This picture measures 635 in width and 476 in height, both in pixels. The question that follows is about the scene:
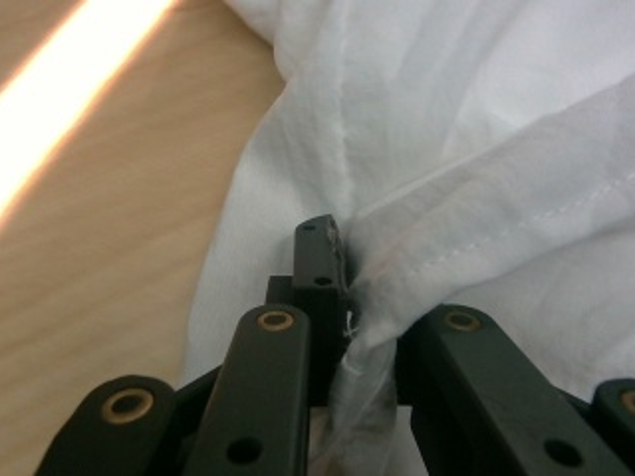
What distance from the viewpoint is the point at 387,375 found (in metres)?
0.082

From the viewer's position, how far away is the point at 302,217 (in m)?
0.113

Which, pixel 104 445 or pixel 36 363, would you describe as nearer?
pixel 104 445

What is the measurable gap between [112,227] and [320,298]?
8.6 centimetres

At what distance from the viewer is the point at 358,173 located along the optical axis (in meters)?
0.120

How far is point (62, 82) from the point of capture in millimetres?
166

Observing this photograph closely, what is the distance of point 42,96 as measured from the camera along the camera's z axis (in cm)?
16.5

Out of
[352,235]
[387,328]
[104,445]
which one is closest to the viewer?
[104,445]

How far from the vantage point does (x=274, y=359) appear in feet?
0.206

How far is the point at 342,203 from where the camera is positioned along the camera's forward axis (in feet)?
0.373

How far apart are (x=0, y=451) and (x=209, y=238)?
0.077 m

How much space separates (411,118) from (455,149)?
0.62 inches

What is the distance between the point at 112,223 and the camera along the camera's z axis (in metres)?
0.133

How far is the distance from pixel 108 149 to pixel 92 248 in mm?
38

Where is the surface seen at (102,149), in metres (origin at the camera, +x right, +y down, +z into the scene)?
(-0.075, -0.031, 0.147)

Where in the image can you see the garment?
(520, 149)

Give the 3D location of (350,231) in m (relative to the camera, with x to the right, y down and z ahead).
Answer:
(0.008, -0.002, 0.107)

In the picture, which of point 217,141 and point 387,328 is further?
point 217,141
